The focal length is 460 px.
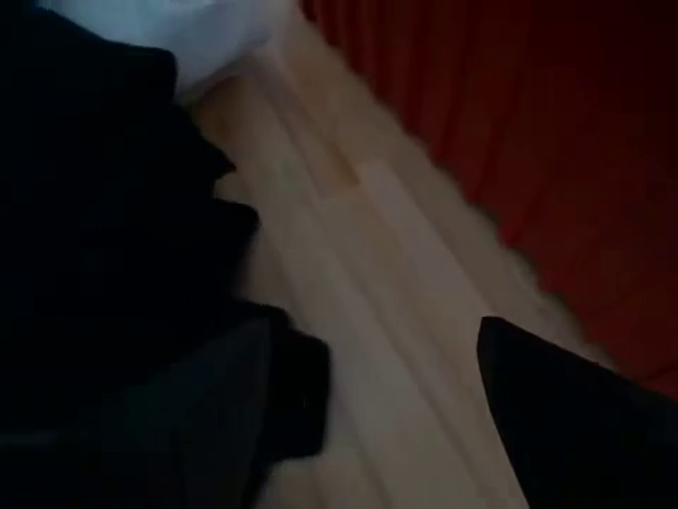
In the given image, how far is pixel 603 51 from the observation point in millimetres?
139

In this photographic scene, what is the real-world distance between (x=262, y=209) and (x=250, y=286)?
4.7 centimetres

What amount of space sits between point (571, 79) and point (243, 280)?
16.8cm

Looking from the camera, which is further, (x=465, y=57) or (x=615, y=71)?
(x=465, y=57)

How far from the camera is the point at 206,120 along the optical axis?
28.5 centimetres

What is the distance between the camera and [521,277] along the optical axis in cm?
24.9

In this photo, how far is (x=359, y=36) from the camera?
28.4 cm

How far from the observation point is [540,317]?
23.9cm

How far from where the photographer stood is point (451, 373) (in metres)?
0.22

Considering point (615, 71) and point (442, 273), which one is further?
point (442, 273)

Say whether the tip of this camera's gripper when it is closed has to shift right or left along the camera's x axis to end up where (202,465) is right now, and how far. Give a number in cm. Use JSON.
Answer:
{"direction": "left", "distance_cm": 2.9}

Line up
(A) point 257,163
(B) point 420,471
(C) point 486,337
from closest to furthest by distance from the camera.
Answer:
(C) point 486,337
(B) point 420,471
(A) point 257,163

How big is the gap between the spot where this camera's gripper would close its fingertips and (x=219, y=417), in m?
0.05

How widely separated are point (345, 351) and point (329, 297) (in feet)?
0.10

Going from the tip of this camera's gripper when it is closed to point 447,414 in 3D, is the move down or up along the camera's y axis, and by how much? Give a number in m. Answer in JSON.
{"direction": "down", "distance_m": 0.055}

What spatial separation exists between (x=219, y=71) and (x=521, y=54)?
0.18 metres

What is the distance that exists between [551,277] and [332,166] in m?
0.14

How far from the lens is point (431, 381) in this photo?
0.22m

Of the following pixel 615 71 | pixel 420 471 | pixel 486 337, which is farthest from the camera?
pixel 420 471

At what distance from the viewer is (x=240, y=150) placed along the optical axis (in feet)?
0.91

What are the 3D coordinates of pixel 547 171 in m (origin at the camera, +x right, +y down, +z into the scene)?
(0.088, -0.035, 0.195)

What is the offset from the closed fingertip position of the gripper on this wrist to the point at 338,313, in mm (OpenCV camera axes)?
(-9, 10, 123)

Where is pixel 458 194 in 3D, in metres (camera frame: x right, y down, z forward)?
(0.071, -0.036, 0.273)

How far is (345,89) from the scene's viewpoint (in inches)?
12.08

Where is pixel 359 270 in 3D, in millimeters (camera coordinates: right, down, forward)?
(11, 9, 244)

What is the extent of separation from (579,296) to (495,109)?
0.10 metres

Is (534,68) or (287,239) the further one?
(287,239)
